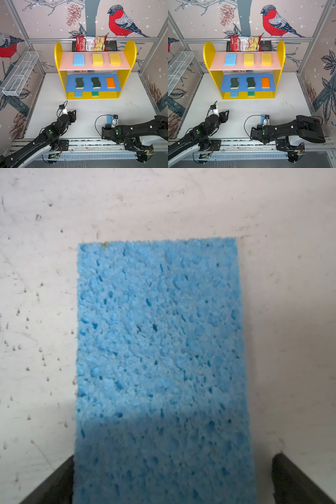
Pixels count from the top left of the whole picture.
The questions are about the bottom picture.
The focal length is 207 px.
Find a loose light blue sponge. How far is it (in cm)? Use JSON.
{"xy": [162, 357], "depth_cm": 8.8}
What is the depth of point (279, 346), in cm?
10.5
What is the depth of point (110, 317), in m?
0.09
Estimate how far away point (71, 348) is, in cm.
10.5
